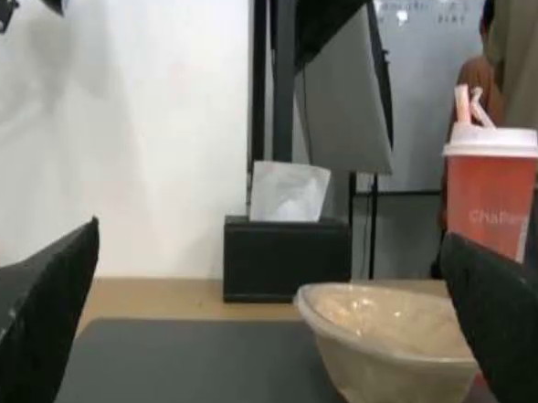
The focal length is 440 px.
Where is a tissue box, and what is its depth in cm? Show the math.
Pixel: (269, 257)
Edge pixels: (224, 258), (351, 260)
Apparent span = √((351 - 224)² + (260 - 258)²) = 127 px
True span ≈ 19.4 cm
Depth = focal length · true span / apparent span = 440 · 19.4 / 127 = 67.2 cm
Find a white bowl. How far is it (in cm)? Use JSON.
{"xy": [385, 377], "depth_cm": 31.1}
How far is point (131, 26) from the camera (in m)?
0.800
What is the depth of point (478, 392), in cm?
42.3
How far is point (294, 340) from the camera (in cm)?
53.4
